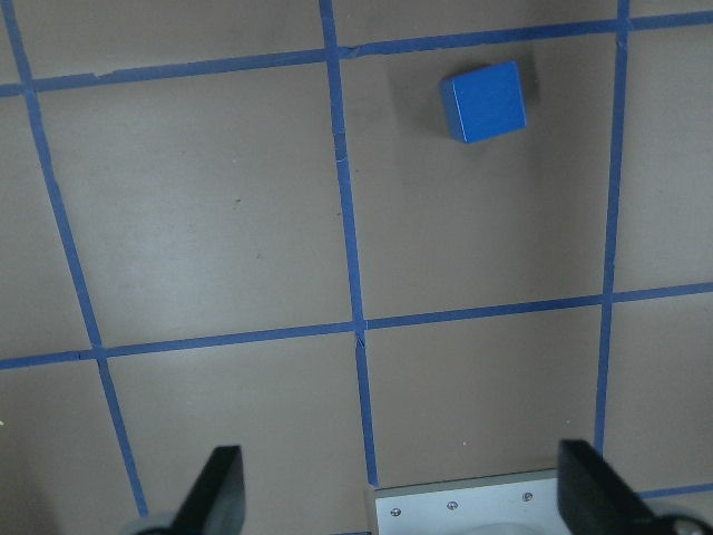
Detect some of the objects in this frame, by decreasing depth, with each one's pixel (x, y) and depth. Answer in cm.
1. white metal plate: [517, 504]; 55.4 cm
2. blue cube: [486, 103]; 38.7 cm

